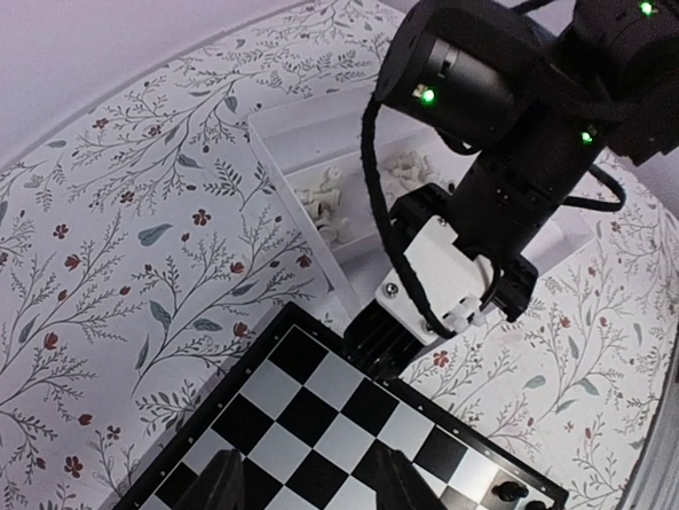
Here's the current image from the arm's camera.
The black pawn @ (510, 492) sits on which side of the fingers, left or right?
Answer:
For the black pawn @ (510, 492), it's right.
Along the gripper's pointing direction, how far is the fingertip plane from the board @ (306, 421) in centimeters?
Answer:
Approximately 12.1 centimetres.
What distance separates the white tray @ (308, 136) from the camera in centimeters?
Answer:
38.5 centimetres or so.
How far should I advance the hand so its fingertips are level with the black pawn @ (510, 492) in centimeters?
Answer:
Looks like 7.5 centimetres.
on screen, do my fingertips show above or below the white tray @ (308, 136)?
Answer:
In the image, the fingertips are below the white tray @ (308, 136).
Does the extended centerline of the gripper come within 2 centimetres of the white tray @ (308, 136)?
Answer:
no
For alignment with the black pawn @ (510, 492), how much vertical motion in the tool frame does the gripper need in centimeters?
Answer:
Around 15.8 centimetres down, I think.
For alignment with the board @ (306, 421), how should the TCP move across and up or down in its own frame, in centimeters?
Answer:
It's 0.3 centimetres left and 11.4 centimetres down.
